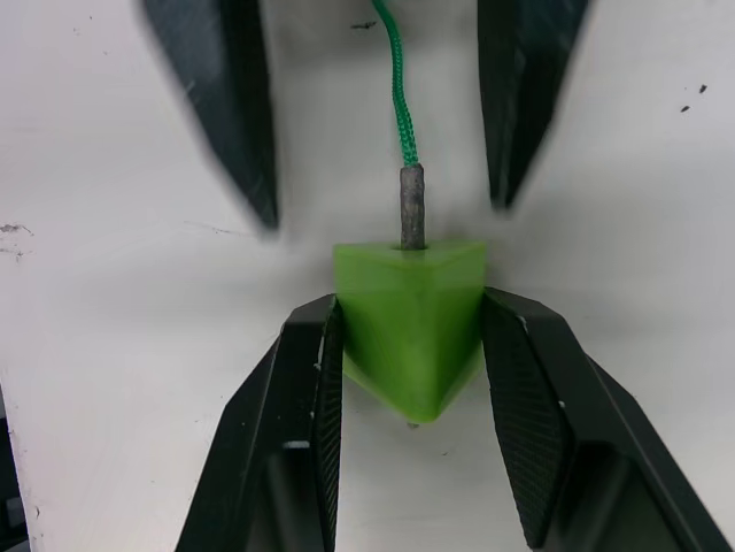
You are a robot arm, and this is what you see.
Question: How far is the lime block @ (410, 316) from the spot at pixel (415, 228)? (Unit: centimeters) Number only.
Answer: 2.3

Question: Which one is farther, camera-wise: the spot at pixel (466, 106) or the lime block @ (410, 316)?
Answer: spot at pixel (466, 106)

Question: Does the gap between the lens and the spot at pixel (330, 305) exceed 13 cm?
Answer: no

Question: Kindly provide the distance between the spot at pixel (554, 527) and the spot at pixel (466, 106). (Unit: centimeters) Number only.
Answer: 8.0

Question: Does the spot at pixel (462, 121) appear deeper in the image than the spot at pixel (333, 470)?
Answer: yes

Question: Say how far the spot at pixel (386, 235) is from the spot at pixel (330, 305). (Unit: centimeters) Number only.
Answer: 2.1

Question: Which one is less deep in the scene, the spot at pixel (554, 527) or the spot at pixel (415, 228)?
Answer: spot at pixel (554, 527)

